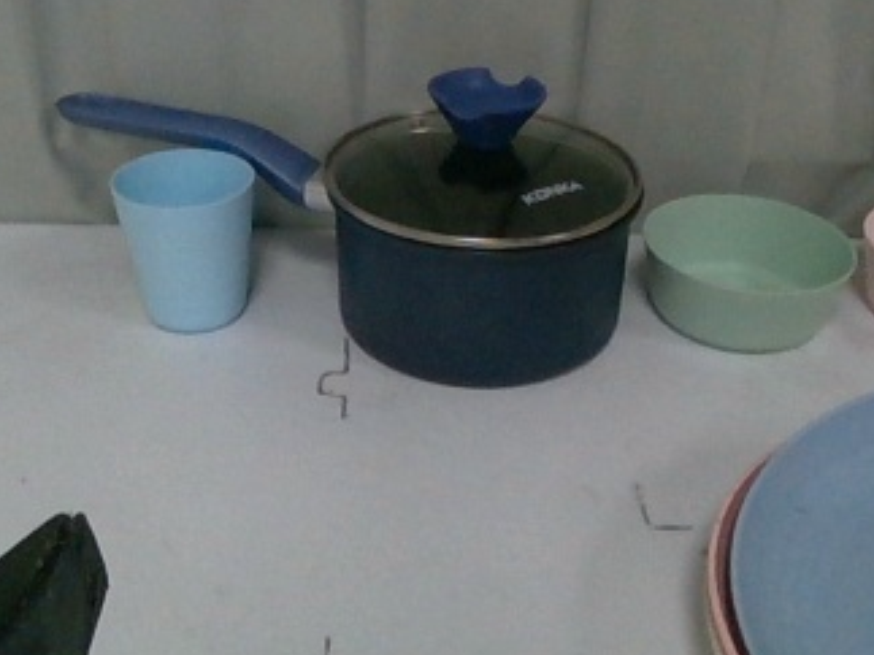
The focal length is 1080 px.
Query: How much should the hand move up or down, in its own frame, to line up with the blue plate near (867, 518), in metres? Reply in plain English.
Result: The gripper's vertical error to the blue plate near (867, 518), expressed in its own frame, is 0.240 m down.
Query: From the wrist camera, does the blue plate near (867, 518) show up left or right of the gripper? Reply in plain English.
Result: Compared with the jaws, the blue plate is off to the right.
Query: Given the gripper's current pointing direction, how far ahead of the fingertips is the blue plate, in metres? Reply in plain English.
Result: The approach depth from the fingertips to the blue plate is about 0.271 m.
